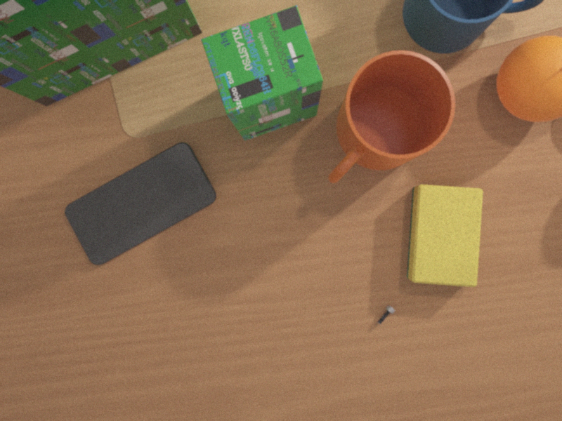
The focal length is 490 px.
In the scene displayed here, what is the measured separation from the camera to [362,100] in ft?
1.65

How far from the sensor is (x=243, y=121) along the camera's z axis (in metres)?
0.42

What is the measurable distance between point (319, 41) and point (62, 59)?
248mm

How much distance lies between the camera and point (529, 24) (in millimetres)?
500

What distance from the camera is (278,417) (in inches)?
19.82

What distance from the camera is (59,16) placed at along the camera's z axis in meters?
0.38

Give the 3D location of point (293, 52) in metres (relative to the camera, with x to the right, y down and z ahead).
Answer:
(0.009, -0.121, 0.377)

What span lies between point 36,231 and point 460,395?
0.47 metres

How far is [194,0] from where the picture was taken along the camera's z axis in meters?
0.51

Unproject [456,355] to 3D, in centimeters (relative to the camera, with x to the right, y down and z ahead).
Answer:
(17.8, 14.7, 49.8)

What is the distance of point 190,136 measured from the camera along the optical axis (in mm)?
511

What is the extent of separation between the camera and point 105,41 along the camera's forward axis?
441mm

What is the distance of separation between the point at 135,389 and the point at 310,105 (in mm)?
338

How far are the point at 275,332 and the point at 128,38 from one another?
31.9 cm

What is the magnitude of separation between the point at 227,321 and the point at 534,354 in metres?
0.31

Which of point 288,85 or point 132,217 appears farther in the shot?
point 132,217

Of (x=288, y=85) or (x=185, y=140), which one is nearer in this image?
(x=288, y=85)

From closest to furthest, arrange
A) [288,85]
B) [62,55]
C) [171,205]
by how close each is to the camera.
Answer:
[288,85] → [62,55] → [171,205]

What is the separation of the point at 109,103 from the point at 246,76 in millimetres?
206

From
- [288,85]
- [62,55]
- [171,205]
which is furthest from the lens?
[171,205]

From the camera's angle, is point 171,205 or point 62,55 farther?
point 171,205

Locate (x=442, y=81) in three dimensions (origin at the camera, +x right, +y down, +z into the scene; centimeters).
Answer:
(13.5, -10.8, 41.0)

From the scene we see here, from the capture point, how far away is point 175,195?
502mm
